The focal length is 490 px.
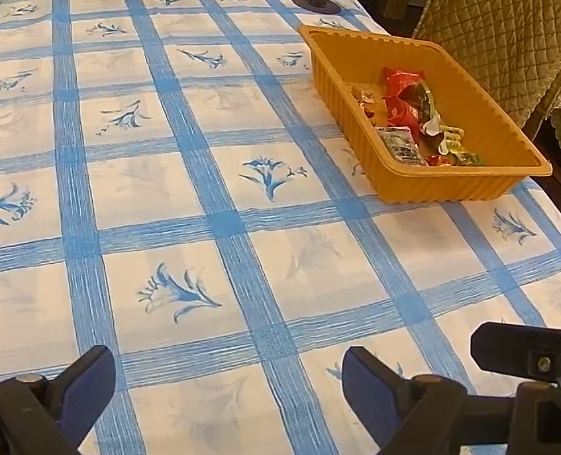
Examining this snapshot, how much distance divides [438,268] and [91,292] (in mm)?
291

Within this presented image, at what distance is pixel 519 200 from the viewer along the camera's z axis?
0.528 meters

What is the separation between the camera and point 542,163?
1.543 ft

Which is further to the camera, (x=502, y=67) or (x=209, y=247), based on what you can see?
(x=502, y=67)

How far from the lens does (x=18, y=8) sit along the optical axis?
637 mm

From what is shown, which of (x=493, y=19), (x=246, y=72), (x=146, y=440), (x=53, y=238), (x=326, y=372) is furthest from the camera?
(x=493, y=19)

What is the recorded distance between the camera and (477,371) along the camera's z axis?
357mm

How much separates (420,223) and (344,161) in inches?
3.99

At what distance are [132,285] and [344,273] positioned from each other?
168mm

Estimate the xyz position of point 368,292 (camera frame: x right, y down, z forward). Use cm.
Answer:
(7.1, 5.2, 39.0)

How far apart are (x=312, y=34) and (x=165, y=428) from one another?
47.0cm

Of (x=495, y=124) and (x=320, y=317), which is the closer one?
(x=320, y=317)

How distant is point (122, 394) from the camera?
0.950ft

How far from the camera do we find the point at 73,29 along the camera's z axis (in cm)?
60.7

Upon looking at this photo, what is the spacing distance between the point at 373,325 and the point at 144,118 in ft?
1.005

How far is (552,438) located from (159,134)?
452 millimetres

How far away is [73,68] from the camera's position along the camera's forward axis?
537 millimetres

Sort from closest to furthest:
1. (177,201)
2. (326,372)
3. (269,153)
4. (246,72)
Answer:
(326,372) → (177,201) → (269,153) → (246,72)

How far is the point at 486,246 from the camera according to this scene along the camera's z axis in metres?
0.460

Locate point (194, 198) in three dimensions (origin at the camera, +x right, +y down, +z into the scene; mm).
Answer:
(-74, -26, 423)

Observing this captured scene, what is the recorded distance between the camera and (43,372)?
0.939 ft

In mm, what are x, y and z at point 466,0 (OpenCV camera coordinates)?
(454, -535, 1032)

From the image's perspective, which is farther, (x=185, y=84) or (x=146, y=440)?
(x=185, y=84)
